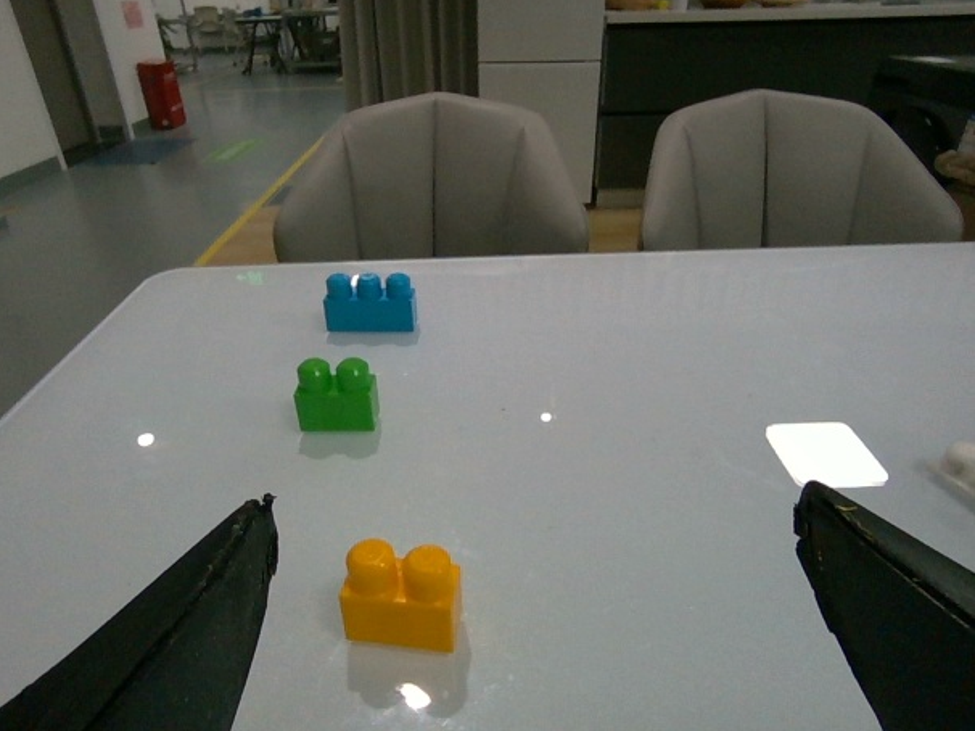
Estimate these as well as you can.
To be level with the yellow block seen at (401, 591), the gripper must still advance 16.2 cm.
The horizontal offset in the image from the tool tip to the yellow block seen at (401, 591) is 4.1 cm to the left.
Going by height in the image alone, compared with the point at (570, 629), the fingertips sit higher.
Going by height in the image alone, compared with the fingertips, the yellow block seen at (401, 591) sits lower.
